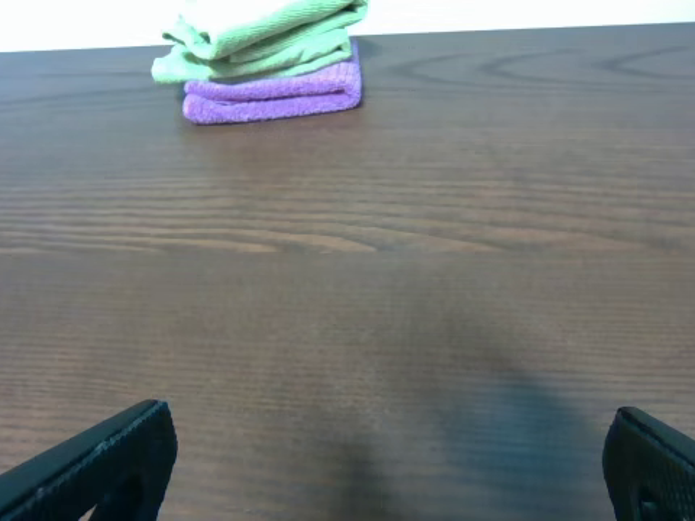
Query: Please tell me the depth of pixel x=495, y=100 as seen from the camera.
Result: Roughly 40.0 centimeters.
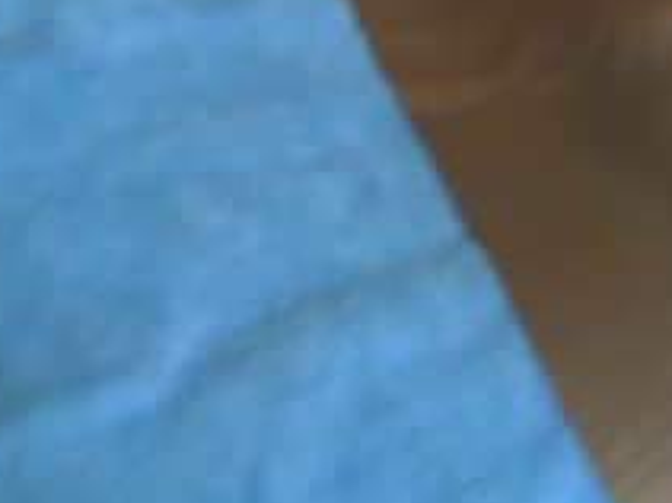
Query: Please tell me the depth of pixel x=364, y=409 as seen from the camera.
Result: Roughly 32.5 centimeters.
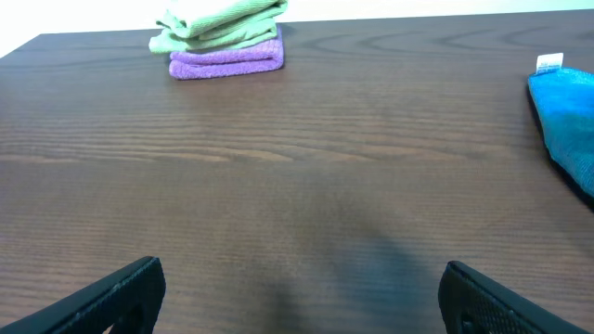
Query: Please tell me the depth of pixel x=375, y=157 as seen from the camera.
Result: Roughly 28.2 centimeters.
